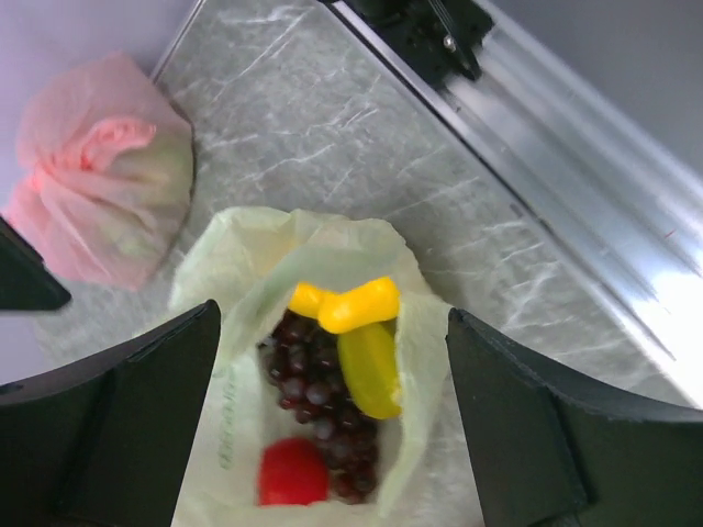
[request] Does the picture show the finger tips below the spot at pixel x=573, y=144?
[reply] yes
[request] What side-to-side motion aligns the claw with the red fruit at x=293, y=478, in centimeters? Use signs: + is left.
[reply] 4.4
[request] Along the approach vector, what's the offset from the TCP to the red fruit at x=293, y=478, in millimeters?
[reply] 15
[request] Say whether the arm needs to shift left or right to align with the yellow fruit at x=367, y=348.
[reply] right
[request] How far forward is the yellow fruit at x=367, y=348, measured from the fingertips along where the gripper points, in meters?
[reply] 0.097
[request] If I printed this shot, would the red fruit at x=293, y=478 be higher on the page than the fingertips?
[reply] no
